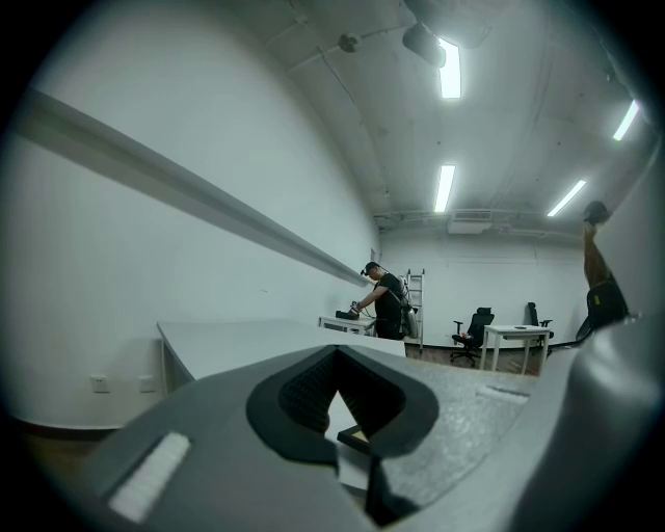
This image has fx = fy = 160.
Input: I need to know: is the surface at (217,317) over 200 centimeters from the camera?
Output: No
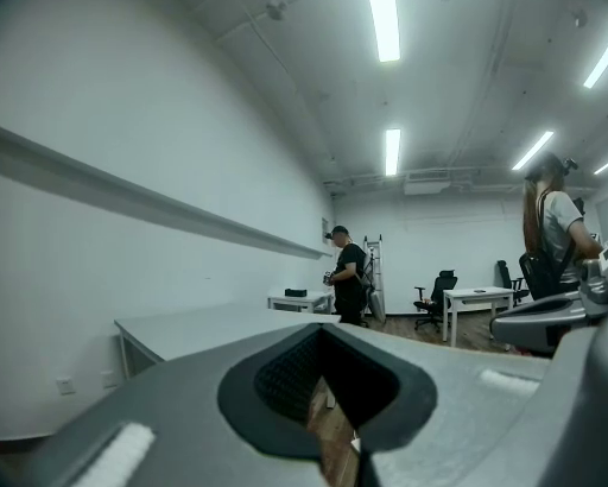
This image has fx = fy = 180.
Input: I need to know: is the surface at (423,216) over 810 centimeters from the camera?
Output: No
